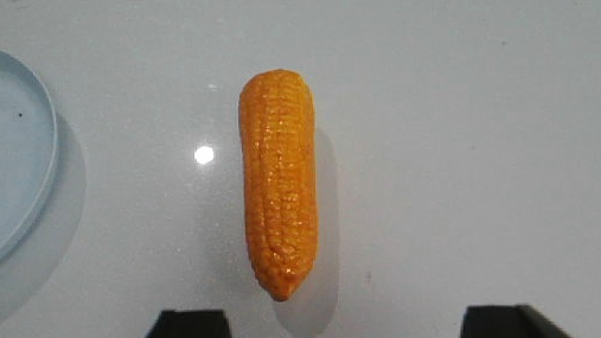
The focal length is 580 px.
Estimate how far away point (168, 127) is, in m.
0.375
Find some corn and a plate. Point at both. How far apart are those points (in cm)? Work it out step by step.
Corn: pixel (276, 107), depth ~ 32.5 cm
Plate: pixel (7, 131), depth ~ 37.8 cm
Difference across the image ~ 17.7 cm
Depth difference = 37.8 - 32.5 = 5.3 cm
Total distance = sqrt(difference across the image**2 + depth difference**2) = sqrt(17.7**2 + 5.3**2) = 18.5 cm
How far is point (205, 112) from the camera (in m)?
0.380
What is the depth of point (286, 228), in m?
0.298
